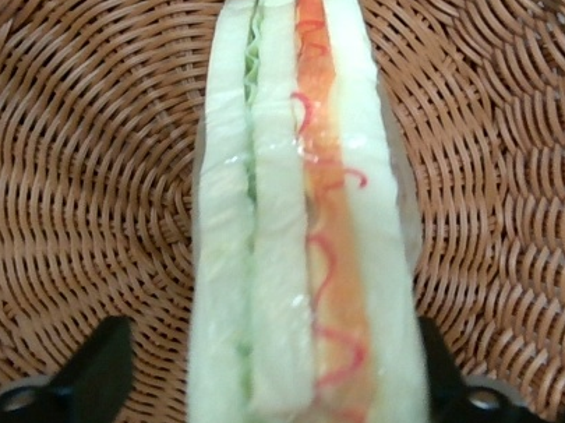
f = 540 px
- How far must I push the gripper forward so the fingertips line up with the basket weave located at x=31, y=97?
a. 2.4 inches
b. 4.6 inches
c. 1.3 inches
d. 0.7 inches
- a
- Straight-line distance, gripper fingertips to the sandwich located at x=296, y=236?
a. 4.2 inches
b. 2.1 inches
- b
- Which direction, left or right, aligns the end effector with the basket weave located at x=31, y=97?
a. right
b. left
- b
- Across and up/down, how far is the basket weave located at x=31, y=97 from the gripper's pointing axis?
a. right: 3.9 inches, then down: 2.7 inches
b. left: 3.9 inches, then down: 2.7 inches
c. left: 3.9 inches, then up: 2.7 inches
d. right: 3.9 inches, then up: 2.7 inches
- c
